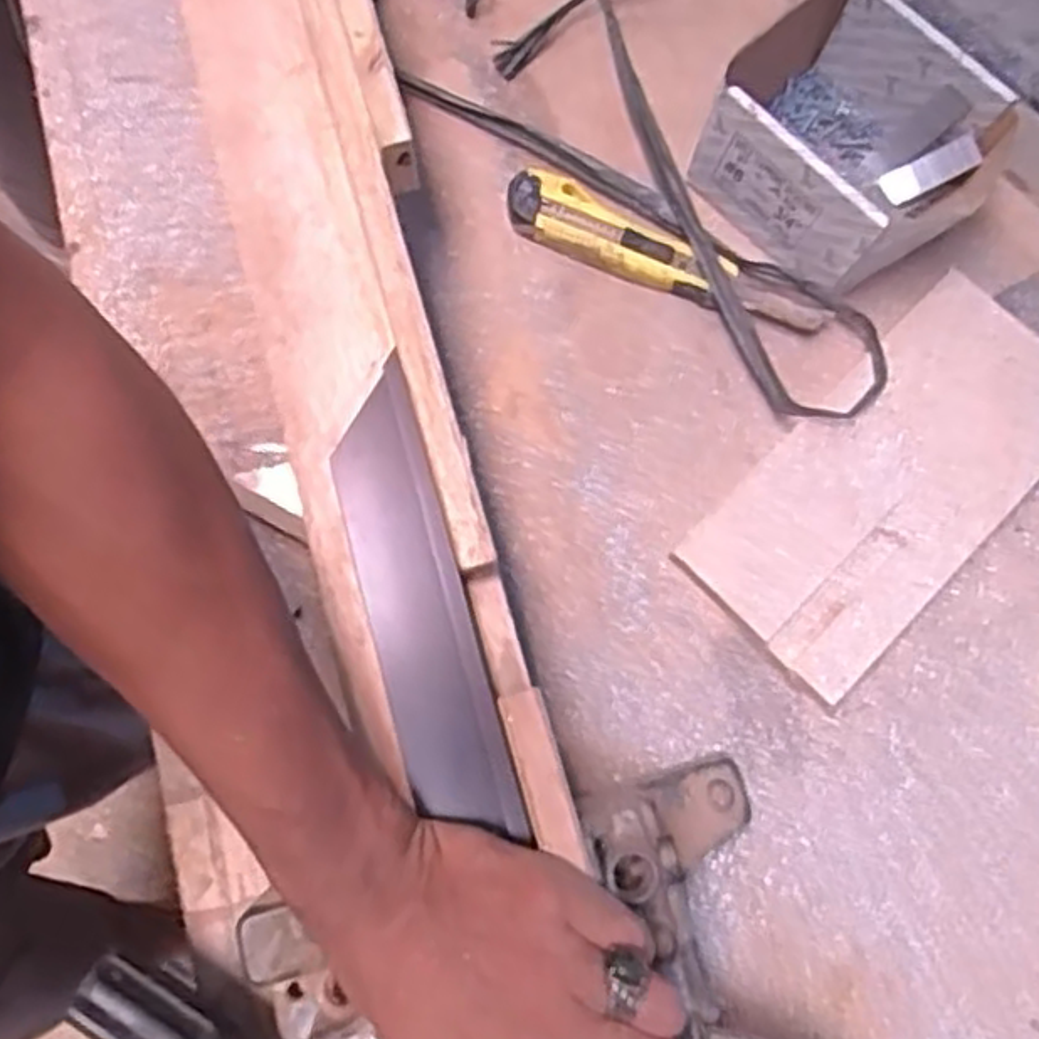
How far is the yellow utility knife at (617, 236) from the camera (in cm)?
62.2
